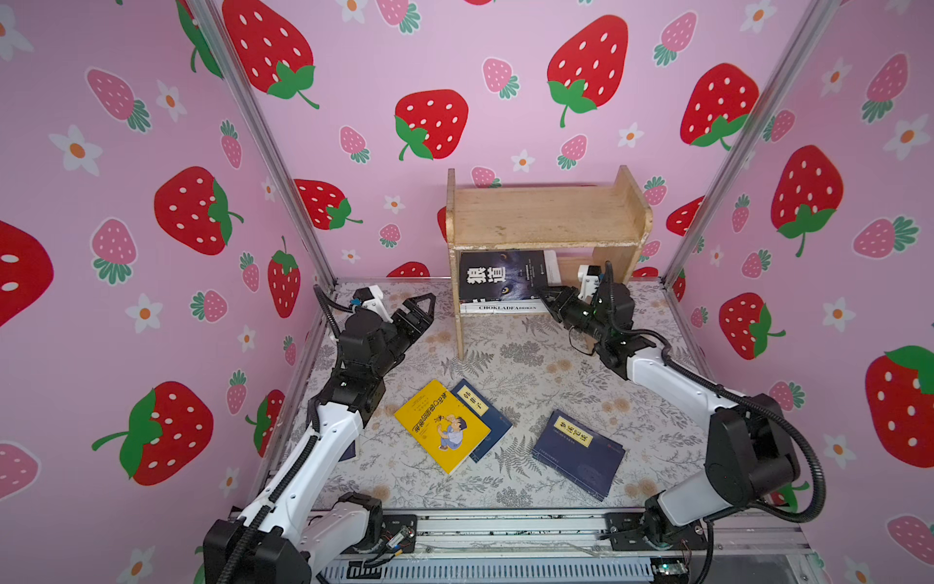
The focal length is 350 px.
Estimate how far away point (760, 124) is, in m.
0.854
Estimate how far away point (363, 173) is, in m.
0.964
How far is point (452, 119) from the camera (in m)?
0.885
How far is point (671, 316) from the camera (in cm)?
115.6
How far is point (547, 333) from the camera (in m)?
1.095
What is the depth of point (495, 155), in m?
0.957
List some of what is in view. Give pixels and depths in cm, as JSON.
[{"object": "yellow cartoon cover book", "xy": [435, 418], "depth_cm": 90.3}, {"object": "wooden two-tier shelf", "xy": [613, 221], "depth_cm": 75.5}, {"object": "dark purple book", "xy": [351, 451], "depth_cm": 84.8}, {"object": "aluminium base rail", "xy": [763, 548], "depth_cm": 74.0}]
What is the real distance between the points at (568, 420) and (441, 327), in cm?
47.0
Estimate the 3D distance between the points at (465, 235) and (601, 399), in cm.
57.5
